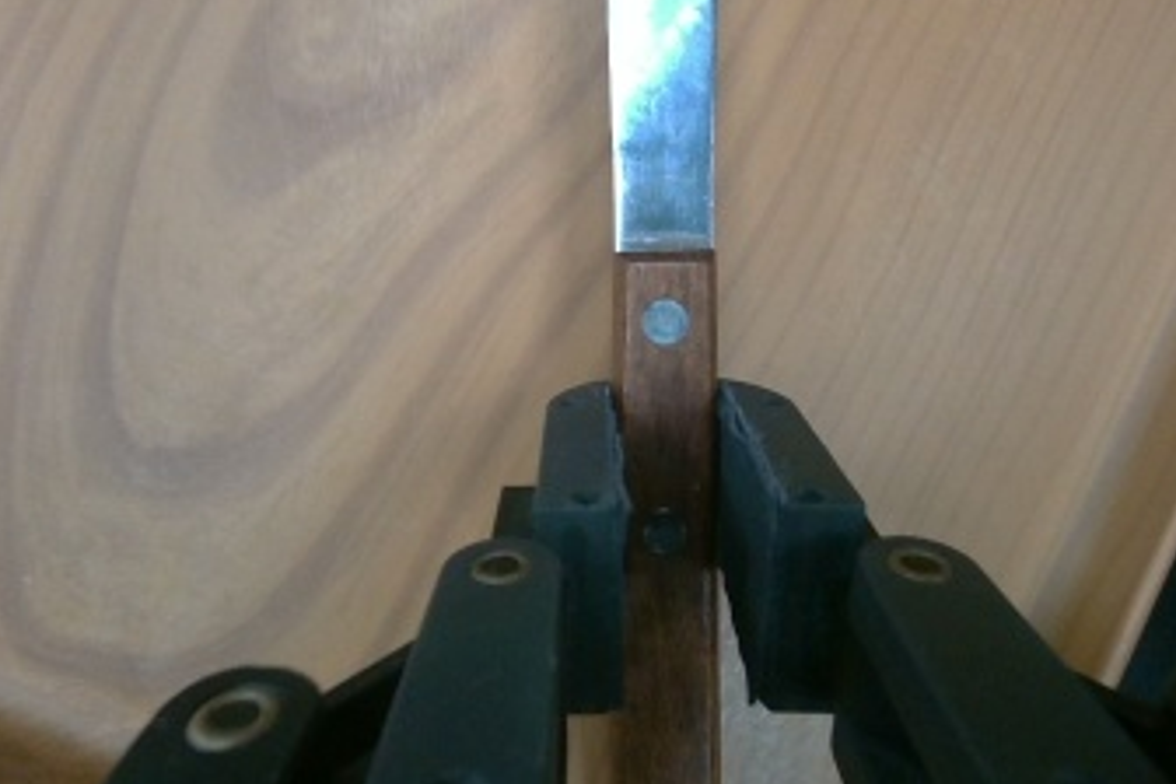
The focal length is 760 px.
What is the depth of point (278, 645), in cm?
11.3
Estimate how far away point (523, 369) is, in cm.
11.6
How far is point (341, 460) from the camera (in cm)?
11.4
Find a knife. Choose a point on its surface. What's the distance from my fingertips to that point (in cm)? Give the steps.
Where the fingertips would meet: at (666, 443), depth ~ 11.4 cm
Knife: at (670, 537), depth ~ 9.0 cm
Forward = object depth - fingertip depth = 9.0 - 11.4 = -2.4 cm
Right of the fingertips ~ -0.2 cm
Down from the fingertips ~ 1.0 cm
Total distance = sqrt(forward**2 + right**2 + down**2) = sqrt((-2.4)**2 + (-0.2)**2 + 1.0**2) = 2.6 cm
